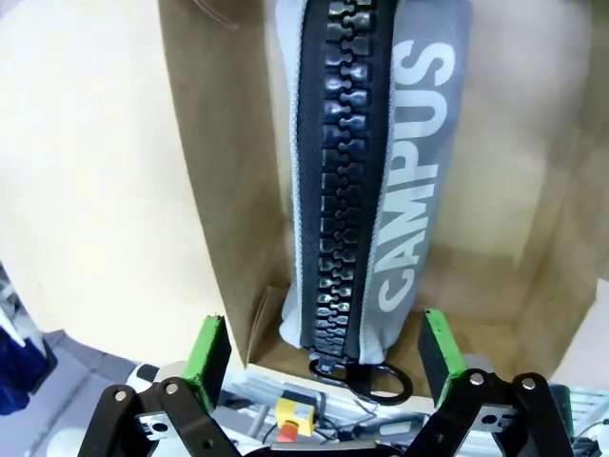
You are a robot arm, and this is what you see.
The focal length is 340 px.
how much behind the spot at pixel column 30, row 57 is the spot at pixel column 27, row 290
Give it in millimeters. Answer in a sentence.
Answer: The depth of the spot at pixel column 27, row 290 exceeds that of the spot at pixel column 30, row 57 by 103 mm.
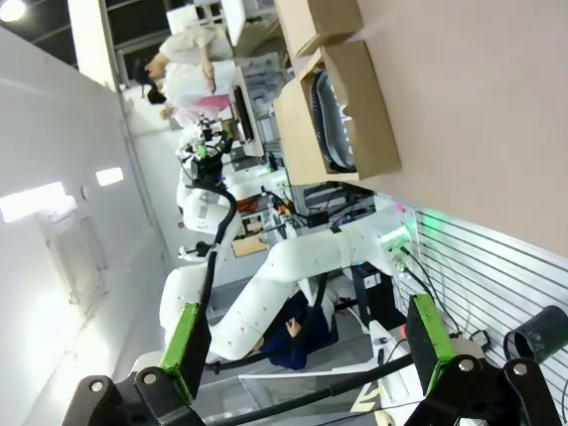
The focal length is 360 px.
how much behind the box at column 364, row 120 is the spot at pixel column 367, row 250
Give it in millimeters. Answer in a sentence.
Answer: The depth of the spot at pixel column 367, row 250 exceeds that of the box at column 364, row 120 by 351 mm.
